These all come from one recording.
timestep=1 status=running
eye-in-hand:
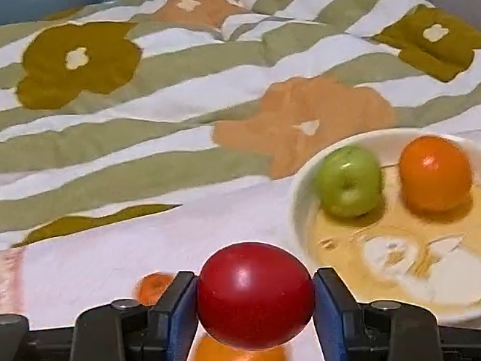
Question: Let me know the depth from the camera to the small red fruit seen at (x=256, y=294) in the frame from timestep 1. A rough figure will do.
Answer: Roughly 5 inches from the viewpoint.

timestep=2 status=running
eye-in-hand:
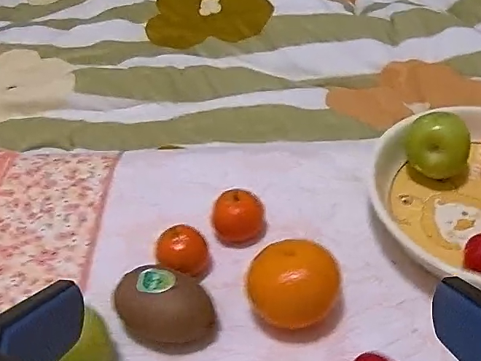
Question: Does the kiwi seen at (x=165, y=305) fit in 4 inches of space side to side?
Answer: Yes

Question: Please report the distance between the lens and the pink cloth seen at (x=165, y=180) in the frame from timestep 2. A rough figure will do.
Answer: Its depth is about 18 inches.

